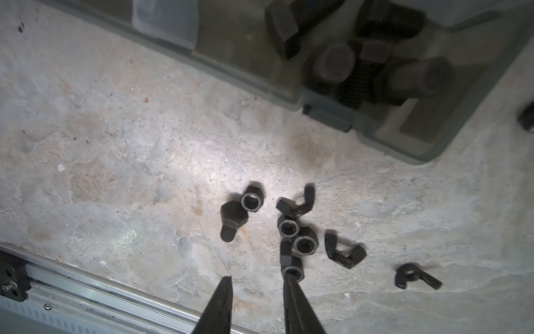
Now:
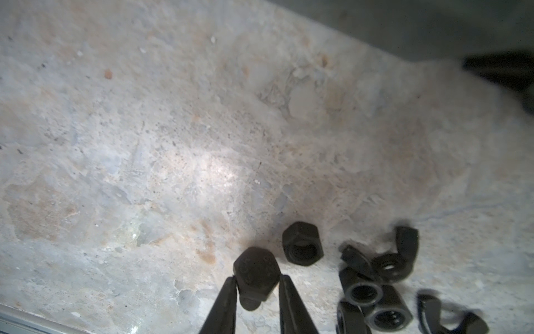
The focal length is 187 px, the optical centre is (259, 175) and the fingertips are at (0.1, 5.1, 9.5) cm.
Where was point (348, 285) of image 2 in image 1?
[279, 222]
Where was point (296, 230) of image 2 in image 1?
[250, 189]
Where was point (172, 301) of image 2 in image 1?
[173, 247]
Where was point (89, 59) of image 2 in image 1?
[137, 92]
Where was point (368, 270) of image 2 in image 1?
[290, 213]
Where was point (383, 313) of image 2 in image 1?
[301, 241]
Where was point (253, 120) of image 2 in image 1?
[223, 125]
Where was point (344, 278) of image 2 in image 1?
[279, 221]
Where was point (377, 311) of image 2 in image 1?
[297, 239]
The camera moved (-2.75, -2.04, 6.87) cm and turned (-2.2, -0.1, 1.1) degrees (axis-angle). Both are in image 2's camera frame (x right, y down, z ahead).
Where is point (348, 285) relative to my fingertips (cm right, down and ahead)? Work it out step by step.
In image 1: (279, 222)
Lens distortion: small
Without the rotation = (279, 222) rotated by (2.2, 0.1, -1.1) degrees = (280, 214)
Shift in y = 214 - 285 = -71 px
Pixels from centre = 214 - 175 = 39 px
Depth = (focal length × move down - pixels from centre × move ahead) / shift = (187 × (-2.04) - 39 × 6.87) / (-71) = (-381.48 - 267.93) / (-71) = -649.41 / (-71) = 9.1 cm
Right of the camera ≈ 4.4 cm
Down from the camera ≈ 5.0 cm
From the fingertips = (right, down, depth) - fingertips = (4.4, 5.0, 9.1) - (0.1, 5.1, 9.5) = (4.3, -0.1, -0.4) cm
If I closed now, would that point be between the fingertips? maybe
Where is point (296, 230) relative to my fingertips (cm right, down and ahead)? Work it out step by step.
In image 1: (250, 189)
Lens distortion: small
Without the rotation = (250, 189) rotated by (2.2, 0.1, -1.1) degrees = (251, 182)
Shift in y = 182 - 230 = -48 px
Pixels from centre = 182 - 175 = 7 px
Depth = (focal length × move down - pixels from centre × move ahead) / shift = (187 × (-2.04) - 7 × 6.87) / (-48) = (-381.48 - 48.09) / (-48) = -429.57 / (-48) = 8.9 cm
Right of the camera ≈ 1.8 cm
Down from the camera ≈ 2.4 cm
From the fingertips = (right, down, depth) - fingertips = (1.8, 2.4, 8.9) - (0.1, 5.1, 9.5) = (1.7, -2.7, -0.6) cm
If I closed now, would that point be between the fingertips? no
